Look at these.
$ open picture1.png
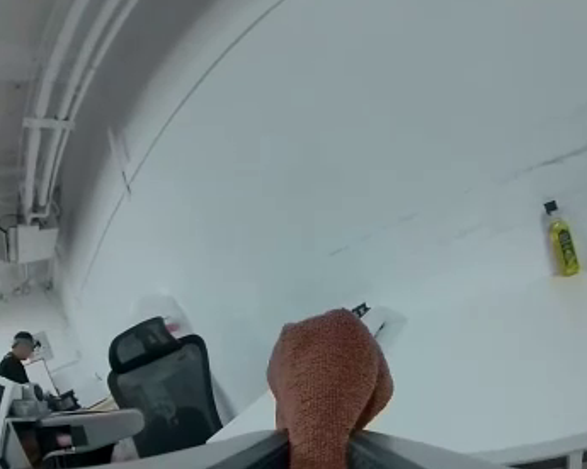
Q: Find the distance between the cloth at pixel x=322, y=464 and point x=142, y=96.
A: About 86.7 in.
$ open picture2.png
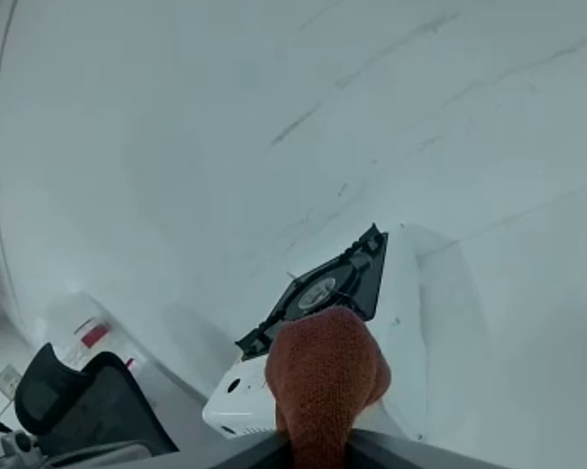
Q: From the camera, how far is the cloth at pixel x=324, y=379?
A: About 3.4 in.
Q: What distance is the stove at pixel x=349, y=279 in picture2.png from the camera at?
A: About 12.9 in.
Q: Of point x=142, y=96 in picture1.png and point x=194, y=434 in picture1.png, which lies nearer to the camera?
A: Point x=194, y=434 in picture1.png.
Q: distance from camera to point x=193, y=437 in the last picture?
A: About 36.8 in.
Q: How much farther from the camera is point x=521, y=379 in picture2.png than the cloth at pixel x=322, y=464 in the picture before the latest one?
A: 3.2 in.
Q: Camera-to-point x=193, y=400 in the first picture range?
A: About 36.7 in.
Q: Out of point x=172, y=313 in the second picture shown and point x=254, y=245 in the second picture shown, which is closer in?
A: Point x=254, y=245 in the second picture shown.
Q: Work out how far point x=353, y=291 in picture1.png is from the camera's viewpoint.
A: About 35.9 in.
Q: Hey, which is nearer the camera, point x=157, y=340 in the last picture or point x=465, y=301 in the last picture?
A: Point x=465, y=301 in the last picture.
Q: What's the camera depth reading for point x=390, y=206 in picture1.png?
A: About 32.6 in.
